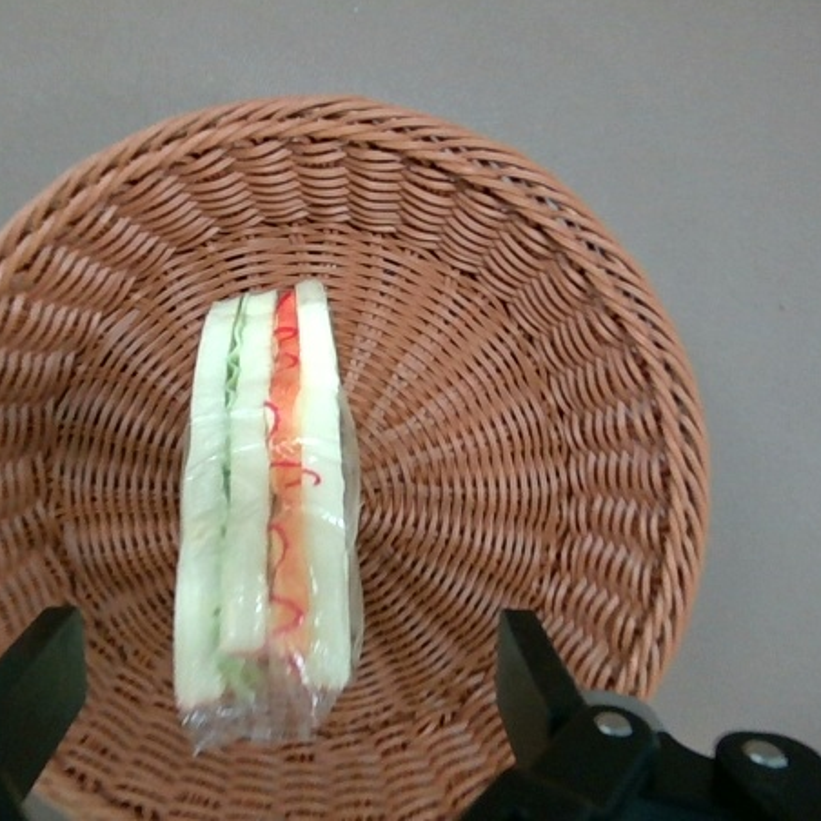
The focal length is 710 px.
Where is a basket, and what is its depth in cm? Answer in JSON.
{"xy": [544, 404], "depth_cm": 29.7}
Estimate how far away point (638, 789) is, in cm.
9.4
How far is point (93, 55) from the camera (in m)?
0.29
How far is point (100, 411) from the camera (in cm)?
29.1
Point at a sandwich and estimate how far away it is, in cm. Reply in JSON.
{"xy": [266, 531], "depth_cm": 19.8}
